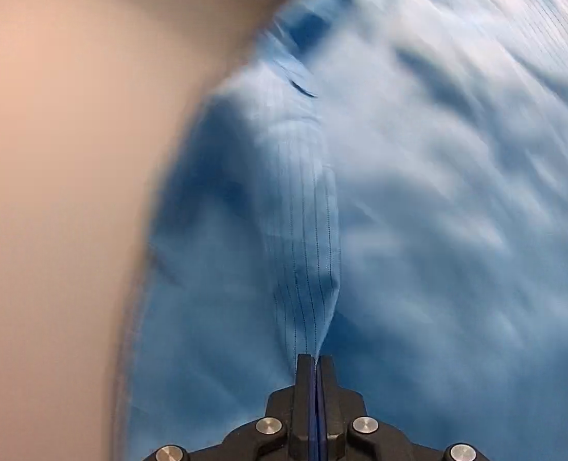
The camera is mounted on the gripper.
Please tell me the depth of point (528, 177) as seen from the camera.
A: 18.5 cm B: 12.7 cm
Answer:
B: 12.7 cm
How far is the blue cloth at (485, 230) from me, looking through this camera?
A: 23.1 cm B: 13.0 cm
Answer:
B: 13.0 cm
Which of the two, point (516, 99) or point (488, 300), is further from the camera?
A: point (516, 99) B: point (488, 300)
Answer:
A: point (516, 99)
